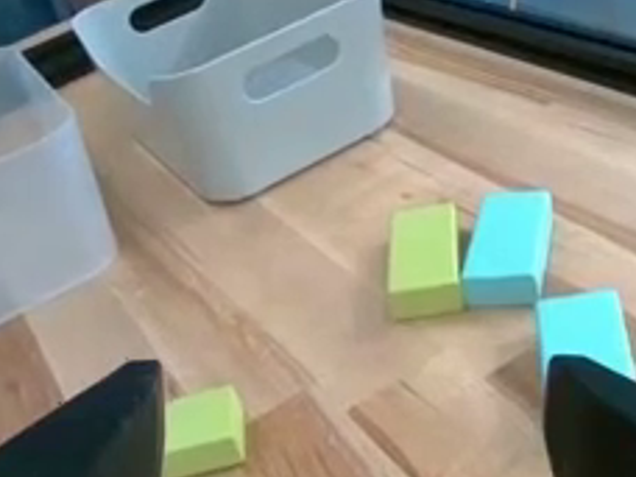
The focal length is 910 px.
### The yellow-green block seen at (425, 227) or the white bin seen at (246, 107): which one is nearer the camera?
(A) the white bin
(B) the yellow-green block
B

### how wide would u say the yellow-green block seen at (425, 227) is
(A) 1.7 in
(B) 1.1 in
B

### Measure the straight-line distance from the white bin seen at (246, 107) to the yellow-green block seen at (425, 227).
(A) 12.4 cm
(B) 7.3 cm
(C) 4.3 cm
A

